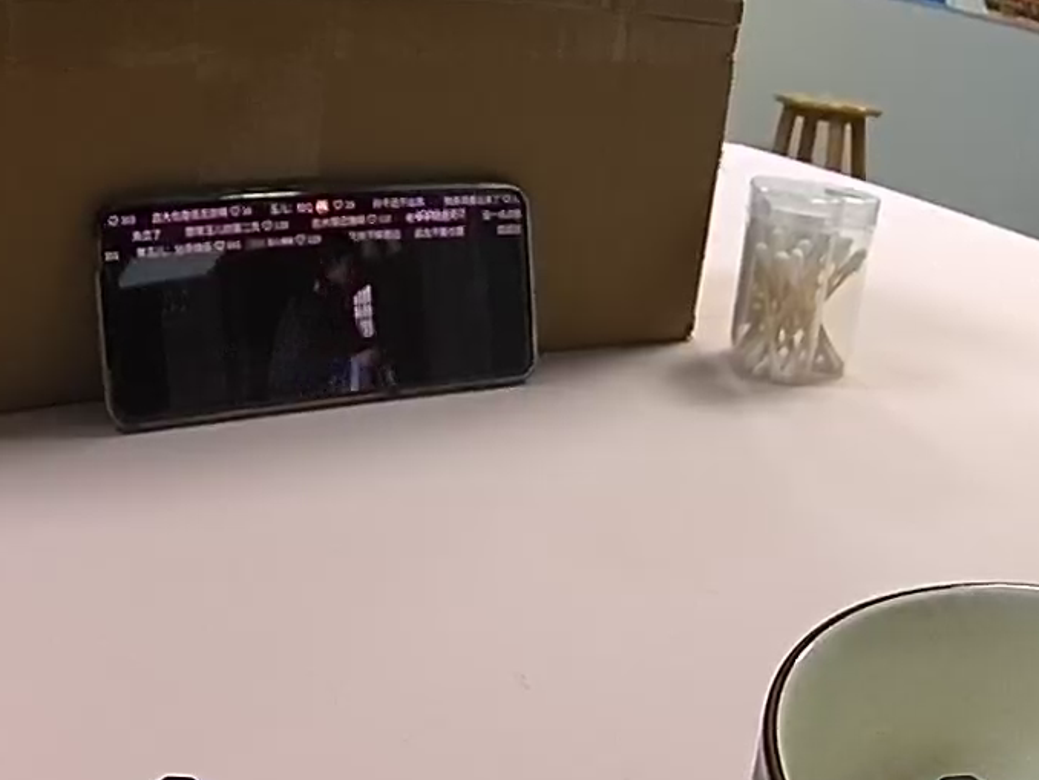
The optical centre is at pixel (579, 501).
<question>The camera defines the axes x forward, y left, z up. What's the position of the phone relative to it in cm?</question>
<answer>(37.8, 11.4, 7.4)</answer>
